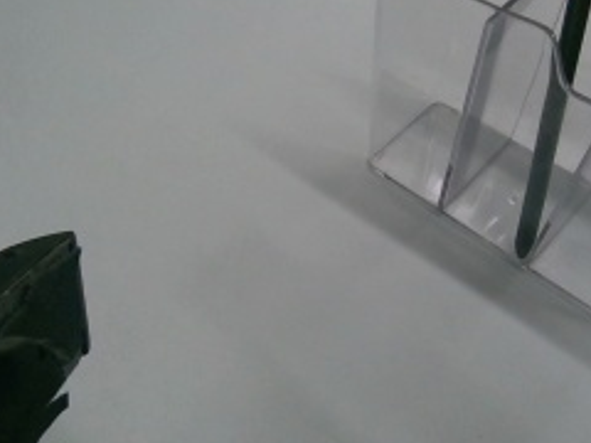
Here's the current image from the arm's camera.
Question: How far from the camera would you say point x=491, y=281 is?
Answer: 213 mm.

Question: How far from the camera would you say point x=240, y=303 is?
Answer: 214 mm.

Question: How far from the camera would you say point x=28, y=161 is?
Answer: 267 mm.

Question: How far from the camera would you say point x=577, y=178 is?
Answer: 165 mm.

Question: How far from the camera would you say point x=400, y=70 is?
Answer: 192 mm.

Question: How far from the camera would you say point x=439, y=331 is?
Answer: 202 mm.

